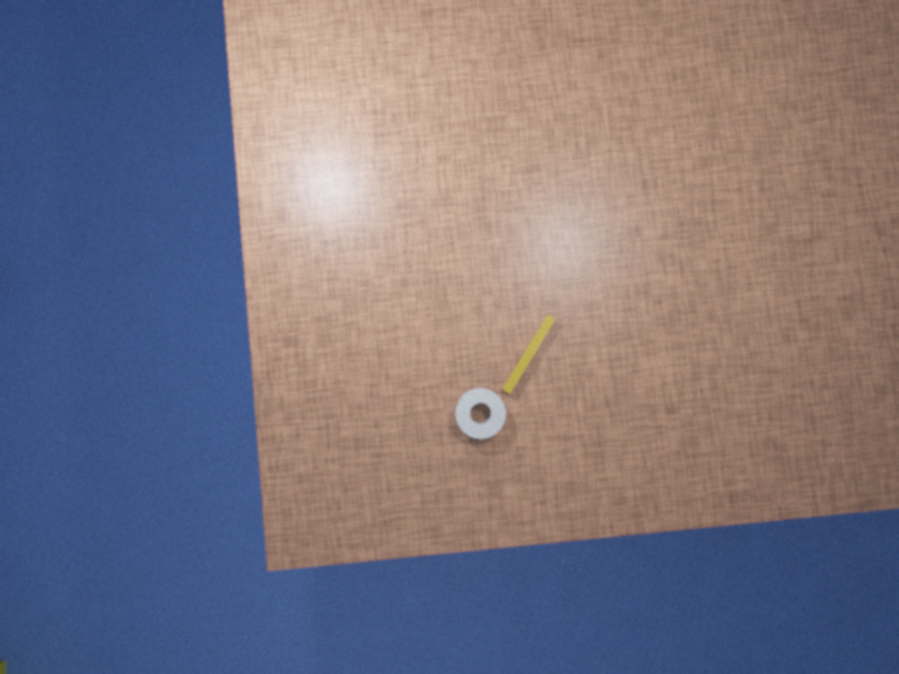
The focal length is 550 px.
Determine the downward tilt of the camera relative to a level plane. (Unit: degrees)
87
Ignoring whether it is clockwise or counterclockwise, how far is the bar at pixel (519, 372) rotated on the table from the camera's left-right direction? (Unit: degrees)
58
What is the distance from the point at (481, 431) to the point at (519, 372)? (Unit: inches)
4
